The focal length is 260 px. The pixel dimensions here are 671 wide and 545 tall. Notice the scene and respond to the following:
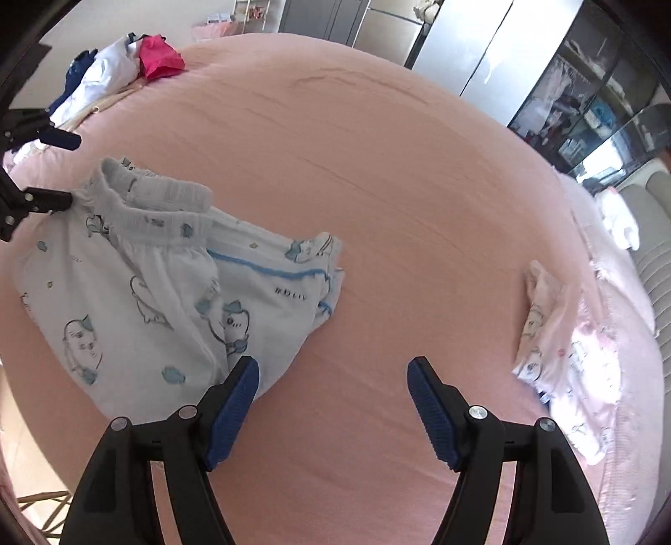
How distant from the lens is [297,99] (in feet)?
1.025

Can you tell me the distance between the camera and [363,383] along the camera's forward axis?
5.59 inches

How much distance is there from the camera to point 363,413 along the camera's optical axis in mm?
133

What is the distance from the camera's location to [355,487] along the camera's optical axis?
10.7cm

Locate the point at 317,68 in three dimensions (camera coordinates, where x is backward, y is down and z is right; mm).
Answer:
(-448, -463, -40)

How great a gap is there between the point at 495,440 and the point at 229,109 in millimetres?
382

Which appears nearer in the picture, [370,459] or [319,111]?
[370,459]

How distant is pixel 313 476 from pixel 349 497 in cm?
2.5

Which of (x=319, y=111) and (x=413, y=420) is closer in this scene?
(x=413, y=420)

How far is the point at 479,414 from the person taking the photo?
0.216ft

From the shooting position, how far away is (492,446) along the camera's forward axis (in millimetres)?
52

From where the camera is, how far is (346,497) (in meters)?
0.102

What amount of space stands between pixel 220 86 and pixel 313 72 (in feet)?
0.706

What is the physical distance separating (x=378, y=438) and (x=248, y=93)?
0.431 m

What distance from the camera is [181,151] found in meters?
0.202

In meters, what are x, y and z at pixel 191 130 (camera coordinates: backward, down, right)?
(-0.223, -0.160, -0.158)

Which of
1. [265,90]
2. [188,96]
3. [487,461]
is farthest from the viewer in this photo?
[265,90]
